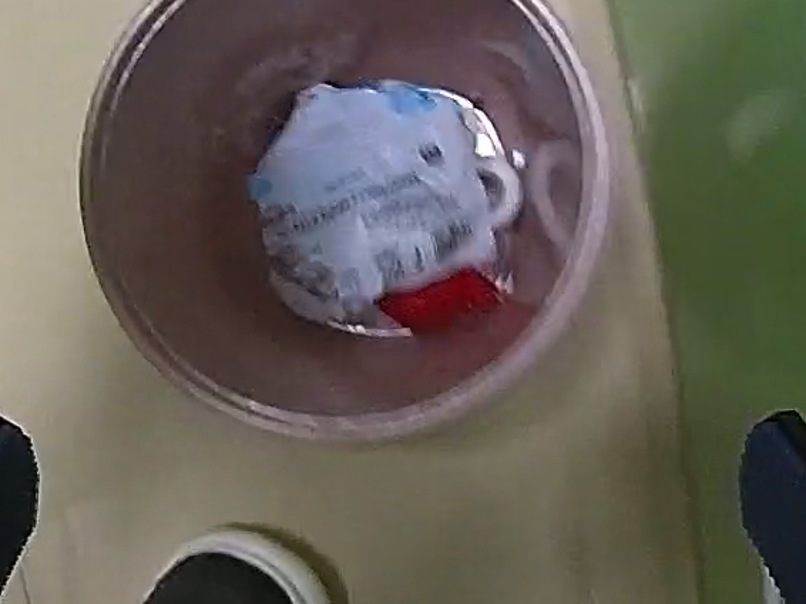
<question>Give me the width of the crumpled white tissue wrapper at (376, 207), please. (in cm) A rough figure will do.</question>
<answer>approx. 12 cm</answer>
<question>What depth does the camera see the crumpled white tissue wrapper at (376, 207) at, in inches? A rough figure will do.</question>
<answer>approx. 18 in</answer>
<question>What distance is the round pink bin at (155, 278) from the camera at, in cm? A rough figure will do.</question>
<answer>approx. 37 cm</answer>
